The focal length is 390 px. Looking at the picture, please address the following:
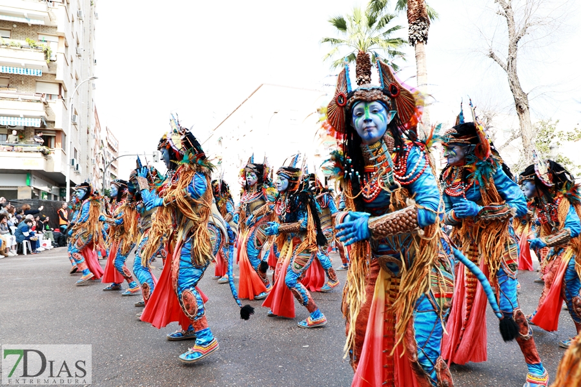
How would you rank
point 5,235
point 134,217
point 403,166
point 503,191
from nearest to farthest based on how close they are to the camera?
1. point 403,166
2. point 503,191
3. point 134,217
4. point 5,235

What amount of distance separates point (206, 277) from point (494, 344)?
690 centimetres

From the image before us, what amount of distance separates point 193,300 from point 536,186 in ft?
13.9

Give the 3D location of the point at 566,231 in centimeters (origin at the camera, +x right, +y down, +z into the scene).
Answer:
(297, 41, 423)

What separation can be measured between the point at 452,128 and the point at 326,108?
154 cm

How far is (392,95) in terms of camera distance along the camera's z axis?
269 centimetres

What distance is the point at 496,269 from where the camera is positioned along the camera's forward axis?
139 inches

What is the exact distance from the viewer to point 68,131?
2930 centimetres

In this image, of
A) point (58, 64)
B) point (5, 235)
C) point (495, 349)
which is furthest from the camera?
point (58, 64)

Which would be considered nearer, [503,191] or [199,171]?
[503,191]

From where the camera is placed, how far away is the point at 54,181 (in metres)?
34.7

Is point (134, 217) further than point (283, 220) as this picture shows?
Yes

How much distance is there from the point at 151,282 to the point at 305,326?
226 cm

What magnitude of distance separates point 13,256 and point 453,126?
719 inches

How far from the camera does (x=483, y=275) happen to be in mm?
2293

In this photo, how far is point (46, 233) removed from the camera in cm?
2053

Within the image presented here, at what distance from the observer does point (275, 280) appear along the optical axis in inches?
233

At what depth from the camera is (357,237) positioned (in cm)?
229

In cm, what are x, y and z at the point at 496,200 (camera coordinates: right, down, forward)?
(189, 7, 362)

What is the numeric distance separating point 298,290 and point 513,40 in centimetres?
1520

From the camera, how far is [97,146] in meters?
69.8

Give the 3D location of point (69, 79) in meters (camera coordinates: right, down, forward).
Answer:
(-18.14, -9.40, 32.34)

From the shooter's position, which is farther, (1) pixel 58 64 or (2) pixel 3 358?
(1) pixel 58 64
